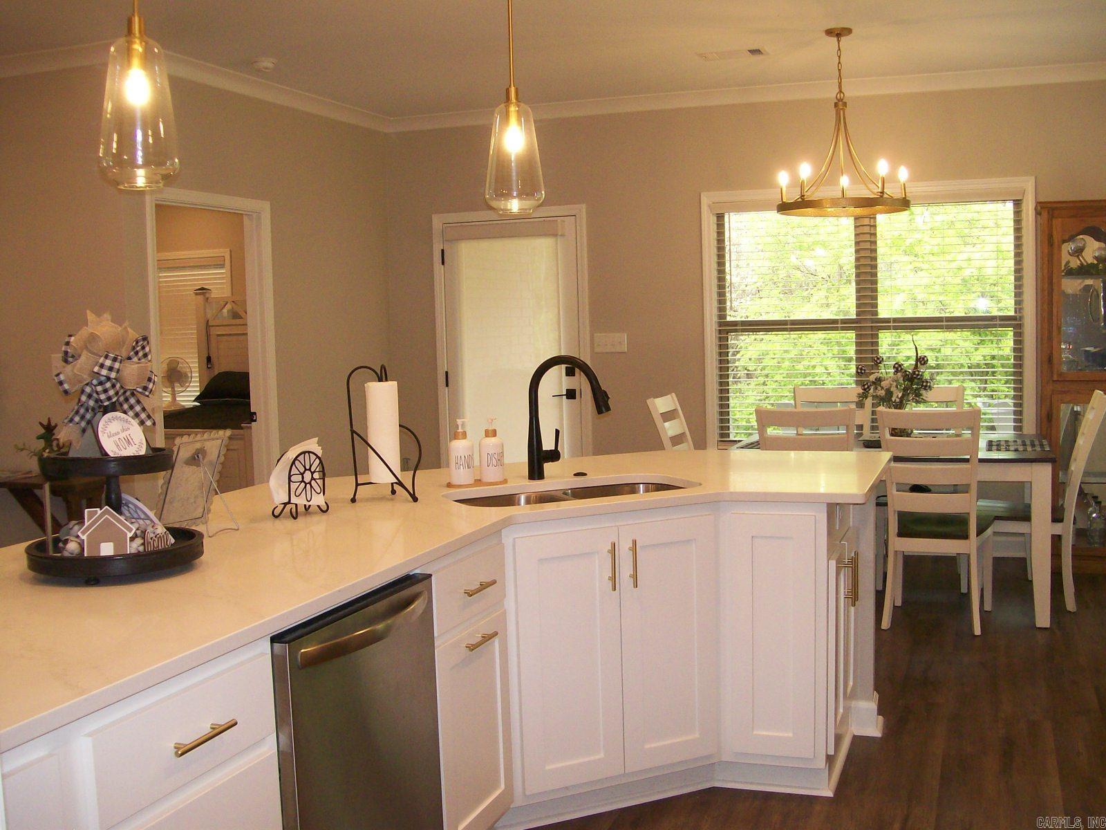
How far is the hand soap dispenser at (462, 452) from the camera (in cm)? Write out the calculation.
Endpoints: (460, 418), (461, 485)
Physical size ≈ 20.3 cm
Size in the image = sqrt((461 - 460)^2 + (485 - 418)^2) = 67 px
Focal length ≈ 1150 px
Distance from the camera = focal length * physical size / size in the image = 1150 * 20.3 / 67 = 348.4 cm
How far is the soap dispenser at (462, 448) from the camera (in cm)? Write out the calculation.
Endpoints: (460, 419), (461, 485)
Physical size ≈ 20.1 cm
Size in the image = sqrt((461 - 460)^2 + (485 - 419)^2) = 66 px
Distance from the camera = focal length * physical size / size in the image = 1150 * 20.1 / 66 = 350.2 cm
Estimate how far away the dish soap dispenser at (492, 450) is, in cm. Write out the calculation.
Endpoints: (489, 417), (493, 484)
Physical size ≈ 20.4 cm
Size in the image = sqrt((493 - 489)^2 + (484 - 417)^2) = 67 px
Distance from the camera = focal length * physical size / size in the image = 1150 * 20.4 / 67 = 350.1 cm
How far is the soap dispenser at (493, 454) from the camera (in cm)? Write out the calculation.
Endpoints: (490, 417), (493, 483)
Physical size ≈ 20.3 cm
Size in the image = sqrt((493 - 490)^2 + (483 - 417)^2) = 66 px
Distance from the camera = focal length * physical size / size in the image = 1150 * 20.3 / 66 = 353.7 cm
